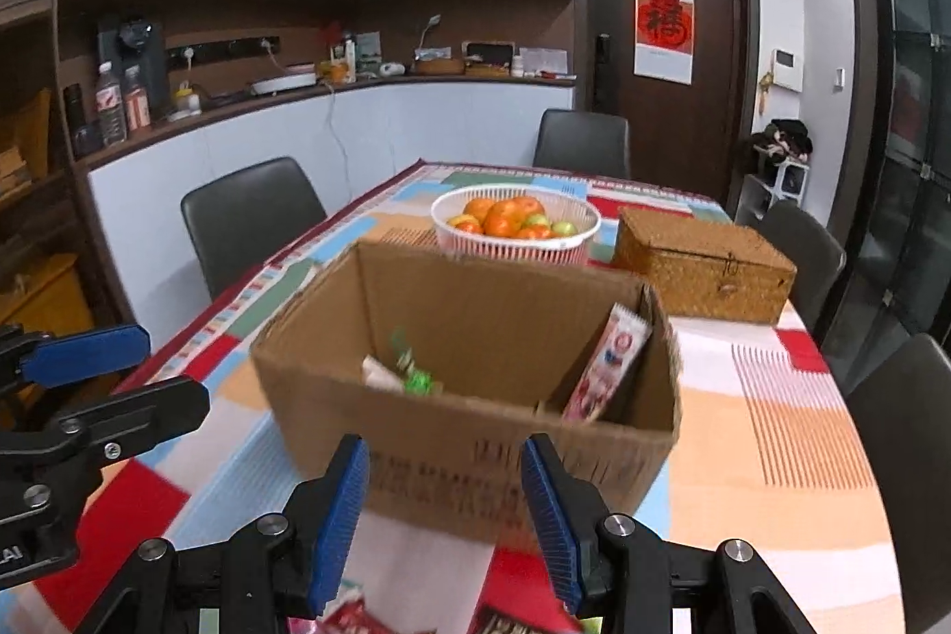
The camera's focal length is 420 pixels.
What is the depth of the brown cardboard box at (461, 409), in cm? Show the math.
True span ≈ 19.1 cm
Edge pixels: (447, 530), (480, 259)
Span in pixels = sqrt((480 - 447)^2 + (530 - 259)^2) = 273 px
Depth = focal length * true span / span in pixels = 420 * 19.1 / 273 = 29.4 cm
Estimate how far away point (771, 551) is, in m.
0.225
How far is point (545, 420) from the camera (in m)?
0.172
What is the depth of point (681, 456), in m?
0.318
